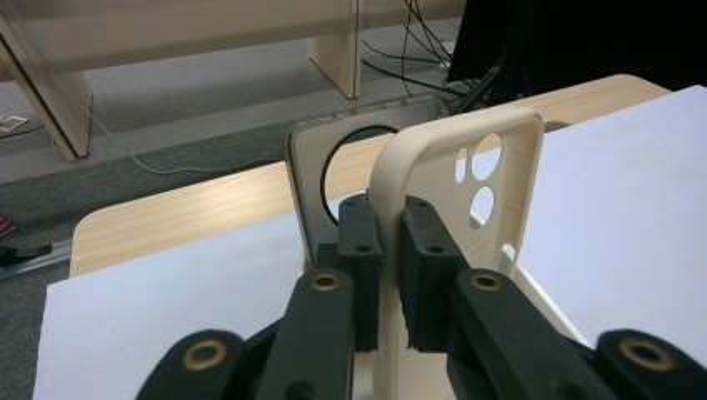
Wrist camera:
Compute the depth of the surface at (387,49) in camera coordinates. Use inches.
approximately 85.3 in
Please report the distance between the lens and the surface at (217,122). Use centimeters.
approximately 164.3 cm
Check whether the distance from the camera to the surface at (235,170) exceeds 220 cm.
no
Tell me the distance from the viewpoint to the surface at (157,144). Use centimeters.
approximately 152.1 cm
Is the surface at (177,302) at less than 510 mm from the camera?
yes
